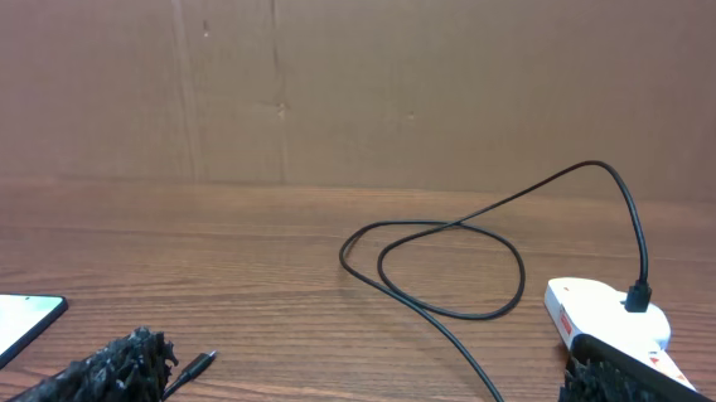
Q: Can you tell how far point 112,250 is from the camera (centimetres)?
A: ~48.0 cm
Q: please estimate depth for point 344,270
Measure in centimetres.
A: ~44.1 cm
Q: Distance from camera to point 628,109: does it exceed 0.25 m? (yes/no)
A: yes
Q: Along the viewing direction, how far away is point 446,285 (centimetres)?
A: ~41.6 cm
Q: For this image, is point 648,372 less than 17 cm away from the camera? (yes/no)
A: yes
